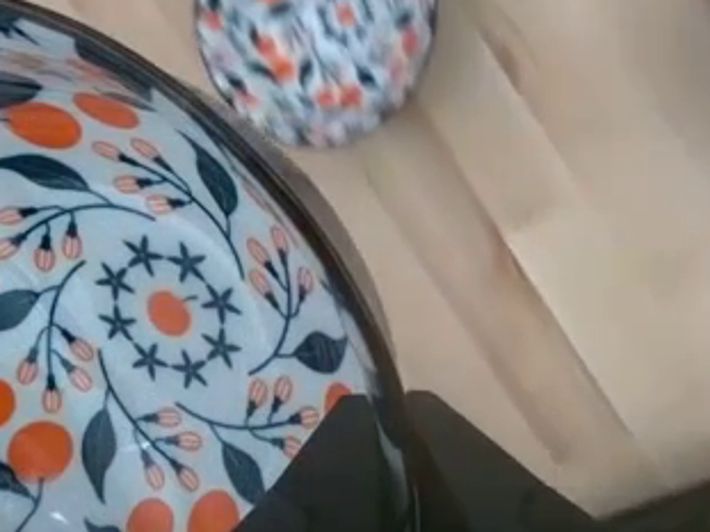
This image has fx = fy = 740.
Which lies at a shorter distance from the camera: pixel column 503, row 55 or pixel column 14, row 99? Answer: pixel column 14, row 99
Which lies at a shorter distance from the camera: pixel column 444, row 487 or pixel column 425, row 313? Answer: pixel column 444, row 487
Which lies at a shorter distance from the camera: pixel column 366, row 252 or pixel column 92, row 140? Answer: pixel column 92, row 140
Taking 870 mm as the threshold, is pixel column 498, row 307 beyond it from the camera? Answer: no
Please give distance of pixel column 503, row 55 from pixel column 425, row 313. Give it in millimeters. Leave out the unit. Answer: 143
